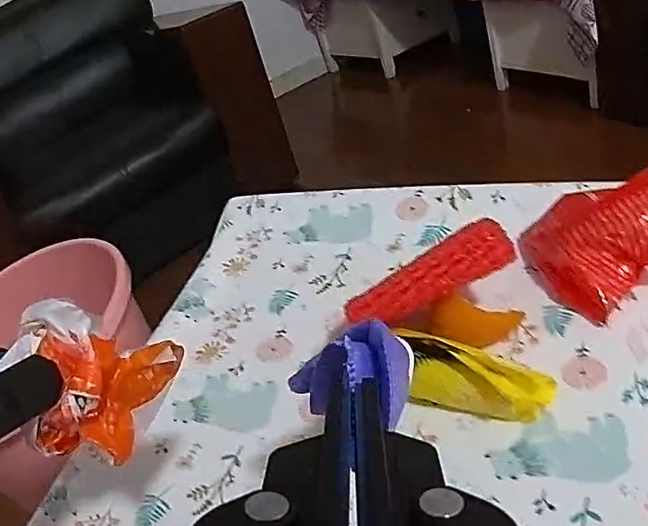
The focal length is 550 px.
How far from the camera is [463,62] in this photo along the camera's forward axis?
1.965 metres

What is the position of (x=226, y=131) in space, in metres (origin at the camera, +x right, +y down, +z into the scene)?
(-0.244, -0.325, 1.328)

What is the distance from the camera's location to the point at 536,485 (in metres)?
0.213

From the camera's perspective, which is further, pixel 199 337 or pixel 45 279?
pixel 45 279

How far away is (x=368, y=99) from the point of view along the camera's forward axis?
1.920 m

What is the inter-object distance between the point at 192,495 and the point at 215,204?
46.28 inches

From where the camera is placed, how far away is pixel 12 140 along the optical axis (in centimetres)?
137.0

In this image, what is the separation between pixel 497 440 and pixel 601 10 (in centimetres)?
130.6

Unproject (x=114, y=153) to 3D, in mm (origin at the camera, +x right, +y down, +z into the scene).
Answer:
(-495, -257, 1218)

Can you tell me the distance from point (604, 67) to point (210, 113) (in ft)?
3.351

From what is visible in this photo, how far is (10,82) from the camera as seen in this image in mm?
1386

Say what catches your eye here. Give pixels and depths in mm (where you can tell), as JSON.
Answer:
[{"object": "orange peel", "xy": [470, 321], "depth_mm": 273}, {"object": "purple wrapper", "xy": [358, 361], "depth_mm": 129}, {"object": "pink bin", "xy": [33, 290]}, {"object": "yellow wrapper", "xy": [483, 383], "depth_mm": 240}]

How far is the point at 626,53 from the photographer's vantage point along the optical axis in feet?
3.830

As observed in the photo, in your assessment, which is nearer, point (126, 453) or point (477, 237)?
point (126, 453)

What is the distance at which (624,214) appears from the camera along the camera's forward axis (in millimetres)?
266

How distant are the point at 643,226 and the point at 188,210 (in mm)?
1200

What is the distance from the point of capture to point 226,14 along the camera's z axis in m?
1.204

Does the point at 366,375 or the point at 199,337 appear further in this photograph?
the point at 199,337
